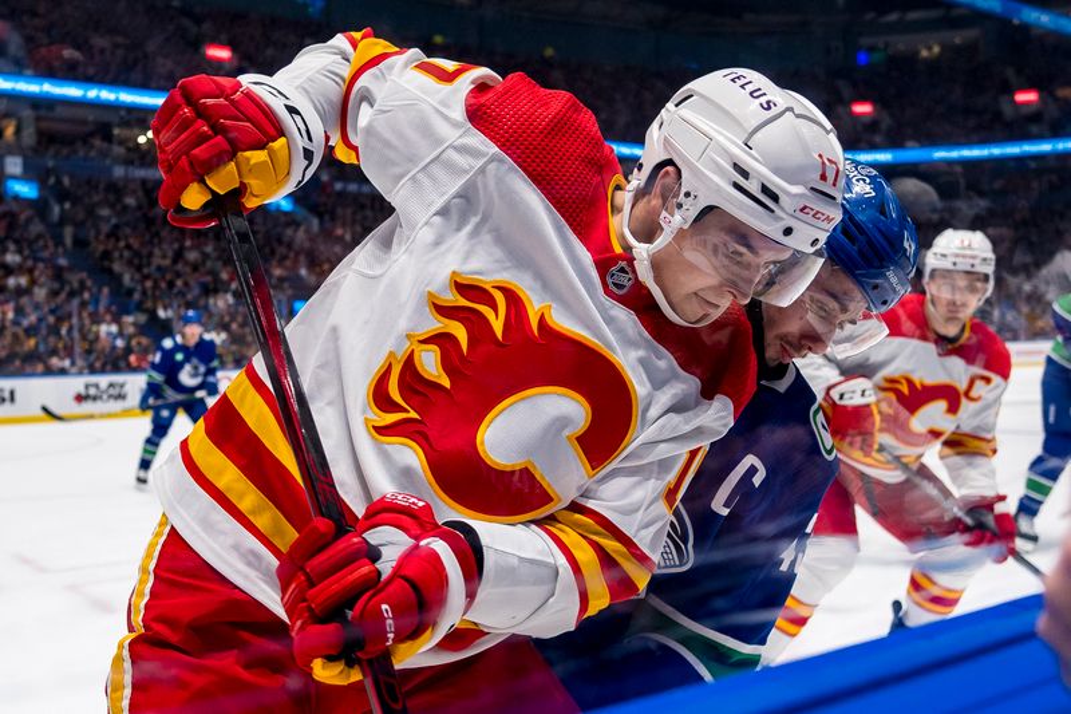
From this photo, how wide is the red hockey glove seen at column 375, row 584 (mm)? About 177 mm, judging by the image.
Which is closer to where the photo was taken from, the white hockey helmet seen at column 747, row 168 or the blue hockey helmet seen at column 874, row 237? That's the white hockey helmet.
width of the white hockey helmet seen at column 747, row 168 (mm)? About 256 mm.
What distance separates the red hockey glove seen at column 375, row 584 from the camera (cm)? About 167 cm from the camera.
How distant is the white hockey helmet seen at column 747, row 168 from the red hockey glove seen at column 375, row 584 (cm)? Around 68 cm, point to point.
